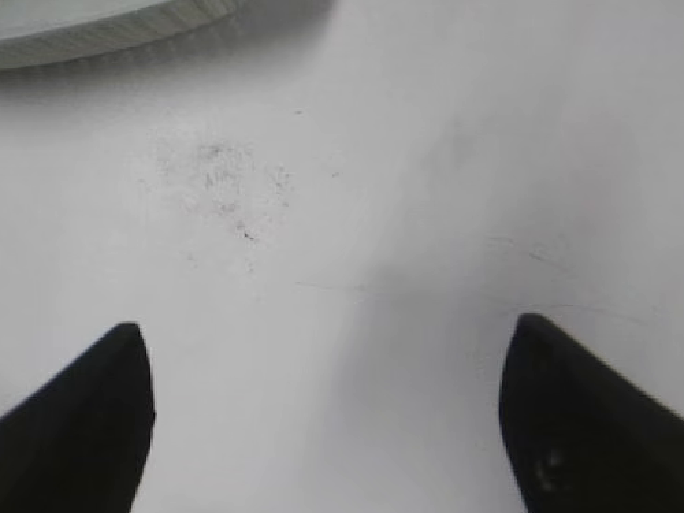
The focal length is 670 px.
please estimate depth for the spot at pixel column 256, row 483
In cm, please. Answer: Somewhere near 34.7 cm.
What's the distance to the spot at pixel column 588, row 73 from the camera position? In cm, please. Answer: The spot at pixel column 588, row 73 sits about 31.4 cm away.
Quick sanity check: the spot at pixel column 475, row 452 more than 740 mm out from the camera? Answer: no
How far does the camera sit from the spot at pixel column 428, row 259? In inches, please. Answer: 12.9 in.
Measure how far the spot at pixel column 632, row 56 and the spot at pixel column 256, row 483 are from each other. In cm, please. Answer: Estimated: 27.7 cm.
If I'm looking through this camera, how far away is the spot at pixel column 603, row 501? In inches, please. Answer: It's roughly 3.3 in from the lens.
